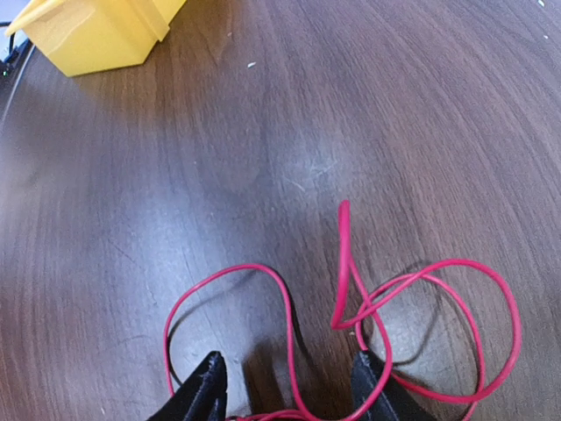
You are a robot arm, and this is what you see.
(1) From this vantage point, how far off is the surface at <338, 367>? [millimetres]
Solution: 96 millimetres.
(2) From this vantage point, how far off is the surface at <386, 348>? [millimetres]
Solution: 94 millimetres.
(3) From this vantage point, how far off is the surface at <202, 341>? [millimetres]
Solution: 108 millimetres.
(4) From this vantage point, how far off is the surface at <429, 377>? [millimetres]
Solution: 87 millimetres.
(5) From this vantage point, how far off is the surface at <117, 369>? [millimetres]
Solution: 110 millimetres.
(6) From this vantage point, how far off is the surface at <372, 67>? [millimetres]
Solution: 135 millimetres.
